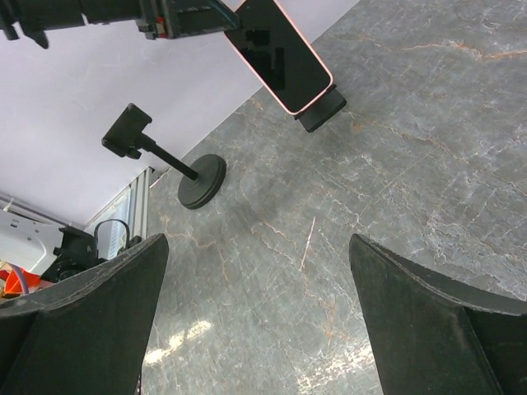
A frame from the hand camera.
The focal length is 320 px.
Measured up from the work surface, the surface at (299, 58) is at 3.7 in.
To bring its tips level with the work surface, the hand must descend 8.0 in.
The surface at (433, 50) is 0.0 in above the work surface.
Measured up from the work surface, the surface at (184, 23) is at 8.9 in.
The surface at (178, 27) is 9.0 in above the work surface.
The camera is 12.1 in above the work surface.
